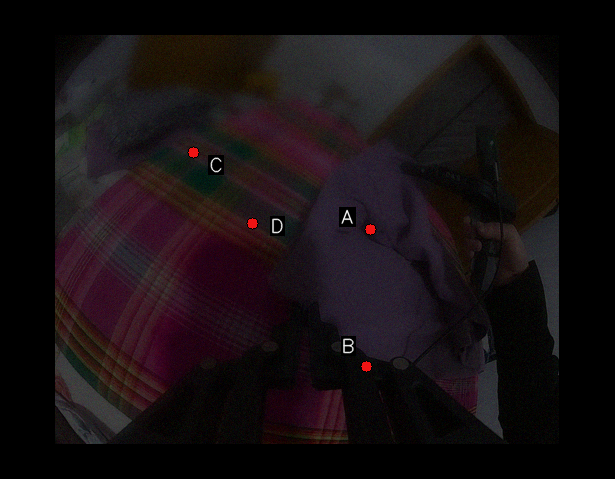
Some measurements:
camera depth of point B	6.0 centimeters.
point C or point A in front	Point C.
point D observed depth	17.5 centimeters.
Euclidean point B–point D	14.9 centimeters.
